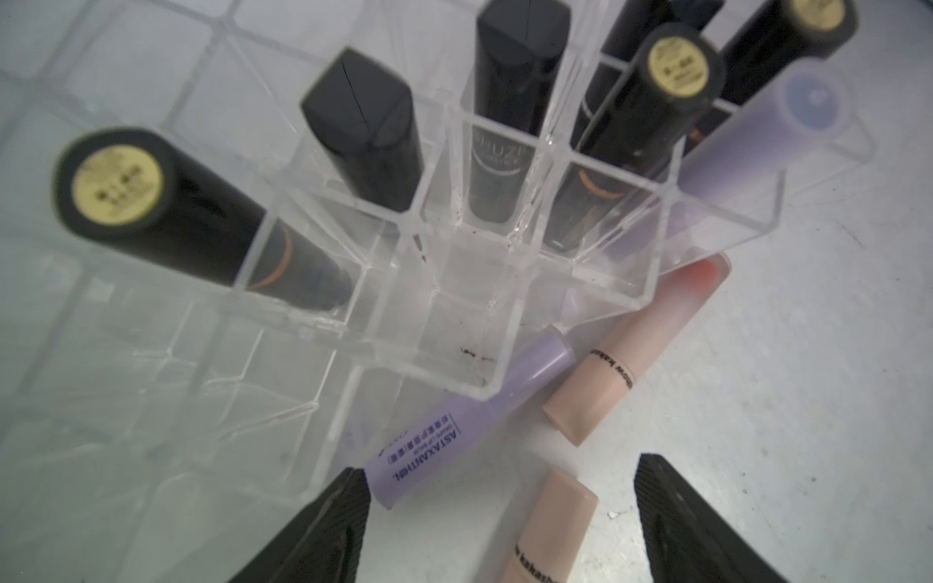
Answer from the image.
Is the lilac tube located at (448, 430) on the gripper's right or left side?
Left
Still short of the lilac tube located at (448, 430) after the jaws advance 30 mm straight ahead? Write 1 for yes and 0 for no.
0
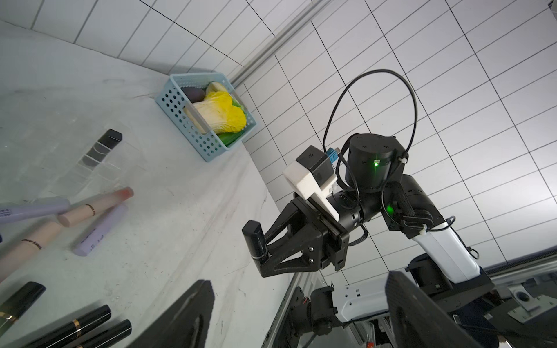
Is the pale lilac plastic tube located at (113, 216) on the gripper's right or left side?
Left
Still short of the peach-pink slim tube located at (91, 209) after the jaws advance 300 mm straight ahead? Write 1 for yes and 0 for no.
0
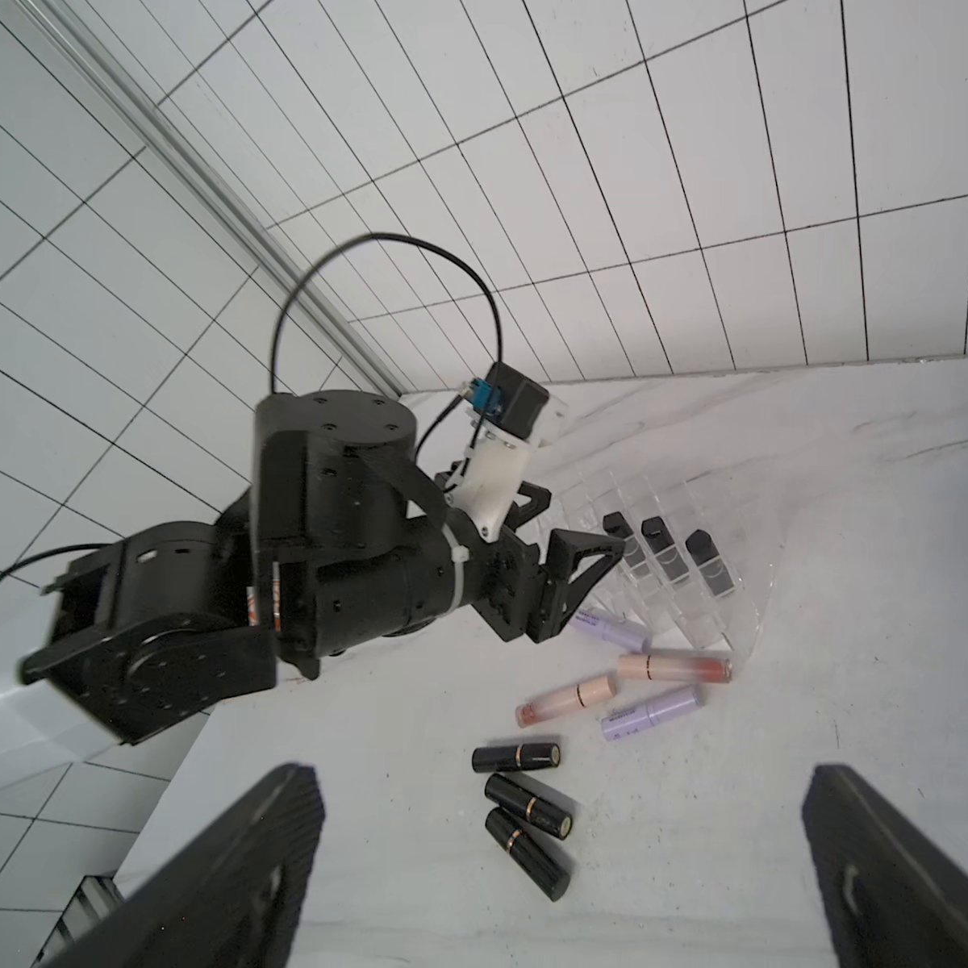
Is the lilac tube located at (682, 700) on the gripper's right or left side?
Right
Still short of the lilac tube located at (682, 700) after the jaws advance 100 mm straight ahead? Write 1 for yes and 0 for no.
1
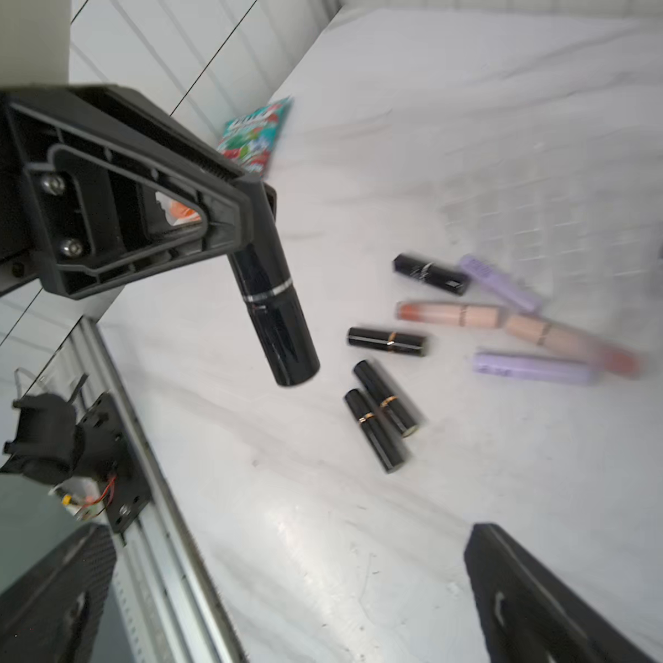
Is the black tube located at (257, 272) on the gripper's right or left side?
Left
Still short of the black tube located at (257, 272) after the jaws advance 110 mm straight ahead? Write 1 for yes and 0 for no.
0
